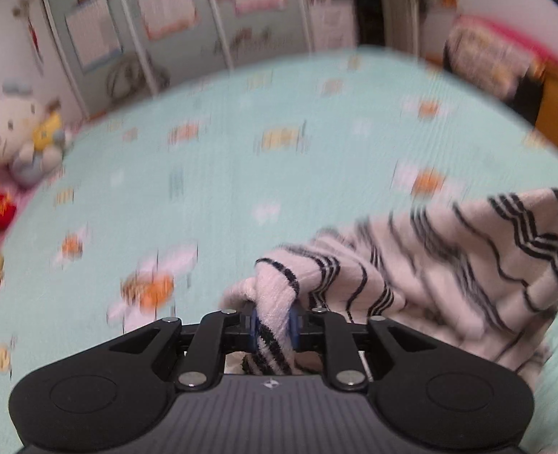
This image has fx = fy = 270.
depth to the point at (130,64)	1.665 metres
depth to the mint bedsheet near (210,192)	0.541 metres
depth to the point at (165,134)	0.826 metres
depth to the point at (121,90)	1.795 metres
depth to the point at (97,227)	0.535 metres
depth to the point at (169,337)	0.081 metres
